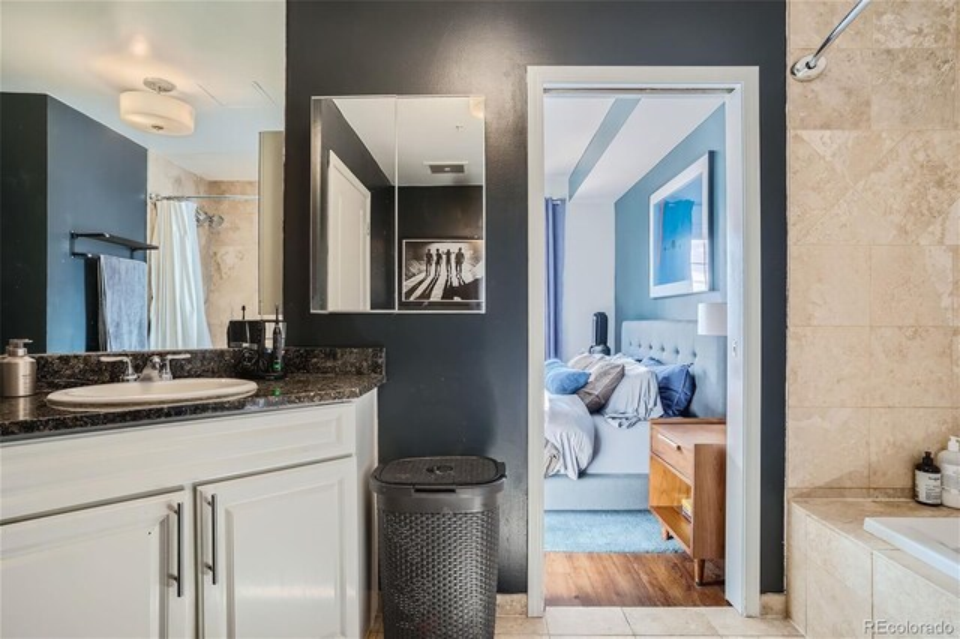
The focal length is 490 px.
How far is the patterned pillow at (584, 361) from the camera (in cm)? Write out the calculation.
Edges: (568, 365), (605, 357)
Physical span: about 31.1 cm
Span in pixels = sqrt((605 - 568)^2 + (365 - 357)^2) = 38 px
Depth = focal length * physical span / span in pixels = 490 * 31.1 / 38 = 401.0 cm
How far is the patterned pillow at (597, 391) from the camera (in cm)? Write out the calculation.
Edges: (622, 364), (589, 412)
Physical span: about 36.5 cm
Span in pixels = sqrt((622 - 589)^2 + (412 - 364)^2) = 58 px
Depth = focal length * physical span / span in pixels = 490 * 36.5 / 58 = 308.4 cm
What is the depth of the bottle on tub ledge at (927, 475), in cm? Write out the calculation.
Edges: (927, 450), (927, 505)
Physical span: about 20.2 cm
Span in pixels = 505 - 450 = 55 px
Depth = focal length * physical span / span in pixels = 490 * 20.2 / 55 = 180.0 cm
